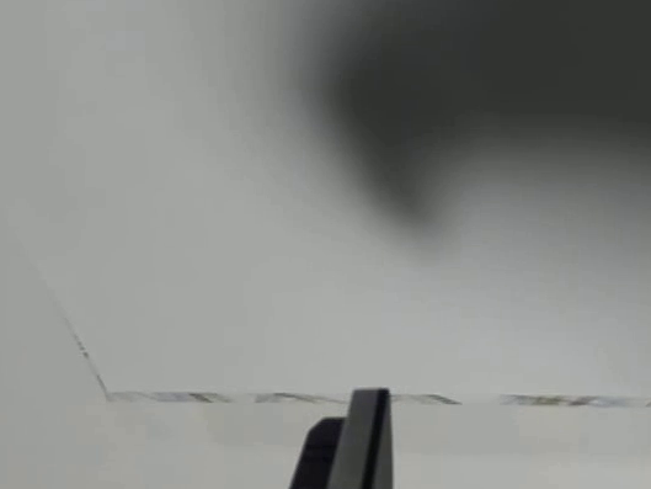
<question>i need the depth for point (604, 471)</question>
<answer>9.8 in</answer>
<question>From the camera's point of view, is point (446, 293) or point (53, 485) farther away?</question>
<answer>point (53, 485)</answer>
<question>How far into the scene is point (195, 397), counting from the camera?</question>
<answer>11.2 in</answer>
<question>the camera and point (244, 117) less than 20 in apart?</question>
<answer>yep</answer>
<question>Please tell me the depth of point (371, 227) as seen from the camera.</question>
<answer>8.6 in</answer>
